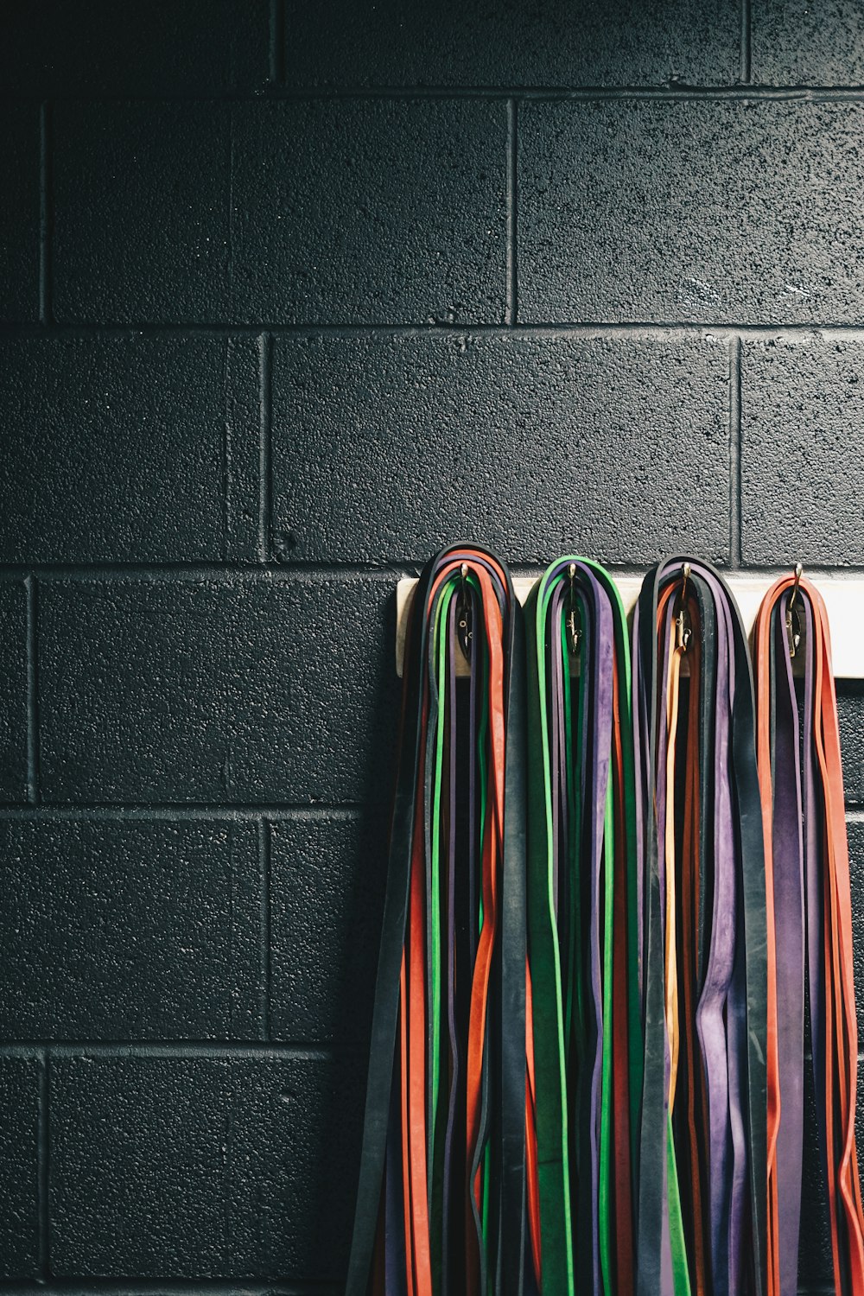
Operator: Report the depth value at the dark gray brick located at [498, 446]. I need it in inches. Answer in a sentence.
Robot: Measured from the camera, the dark gray brick located at [498, 446] is 37 in away.
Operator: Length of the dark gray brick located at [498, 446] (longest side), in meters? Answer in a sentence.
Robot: Measured end to end, the dark gray brick located at [498, 446] is approximately 0.39 m.
